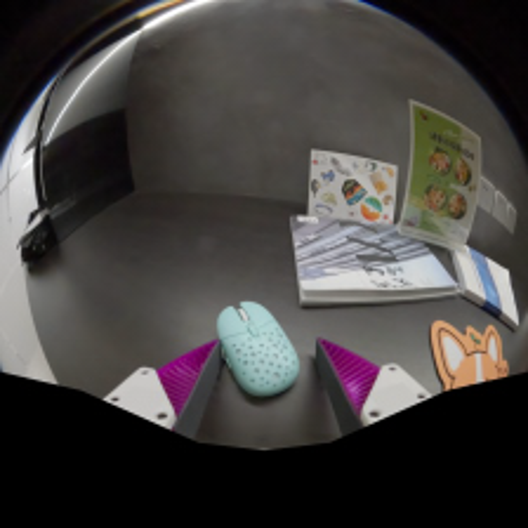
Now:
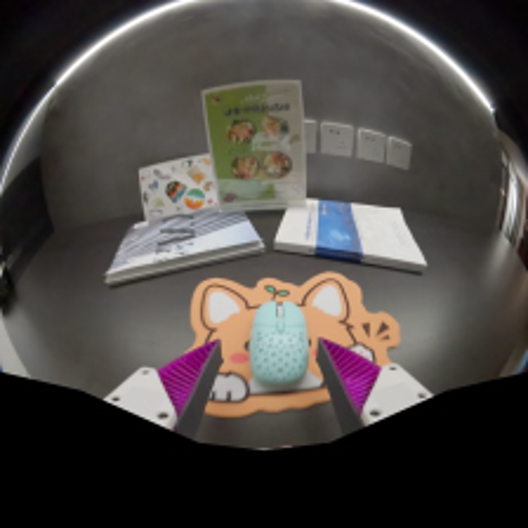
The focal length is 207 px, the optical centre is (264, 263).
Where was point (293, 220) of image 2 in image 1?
[465, 266]
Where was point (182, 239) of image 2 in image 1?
[384, 259]
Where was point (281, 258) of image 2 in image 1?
[466, 305]
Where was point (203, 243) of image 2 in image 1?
[414, 274]
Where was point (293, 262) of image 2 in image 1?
[473, 311]
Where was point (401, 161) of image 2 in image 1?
[511, 226]
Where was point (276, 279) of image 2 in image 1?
[473, 328]
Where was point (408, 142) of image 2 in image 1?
[516, 211]
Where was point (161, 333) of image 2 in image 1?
hidden
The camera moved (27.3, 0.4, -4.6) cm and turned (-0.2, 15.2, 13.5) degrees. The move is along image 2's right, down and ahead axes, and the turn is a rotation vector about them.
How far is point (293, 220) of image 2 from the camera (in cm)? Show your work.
Same point in image 1: (465, 266)
Lens distortion: too large to triangulate
Estimated depth ~ 41.3 cm
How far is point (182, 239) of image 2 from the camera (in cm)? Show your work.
Same point in image 1: (384, 259)
Lens distortion: too large to triangulate
Estimated depth ~ 38.8 cm
